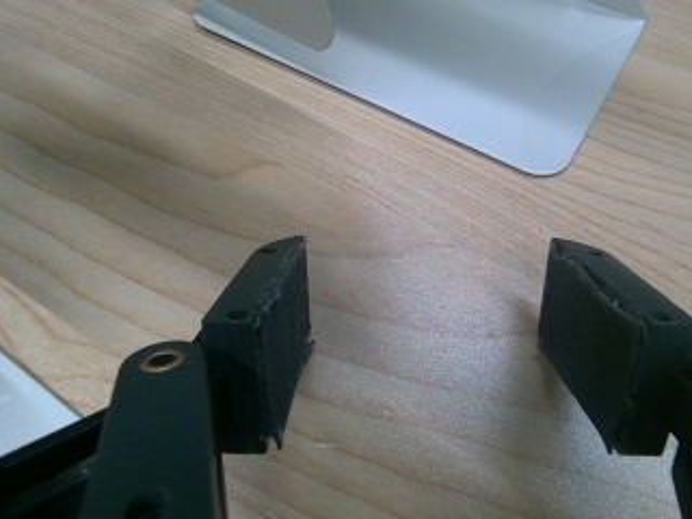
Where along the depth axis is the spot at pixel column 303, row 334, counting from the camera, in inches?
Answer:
Somewhere near 4 in.
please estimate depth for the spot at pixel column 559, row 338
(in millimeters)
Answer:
About 88 mm.
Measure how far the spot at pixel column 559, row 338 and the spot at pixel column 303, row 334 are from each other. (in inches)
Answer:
Just about 2 in.
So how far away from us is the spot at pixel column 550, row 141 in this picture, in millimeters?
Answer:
Its depth is about 130 mm.
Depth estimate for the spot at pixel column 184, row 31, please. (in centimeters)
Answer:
17 cm or so.
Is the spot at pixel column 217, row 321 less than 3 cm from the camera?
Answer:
no
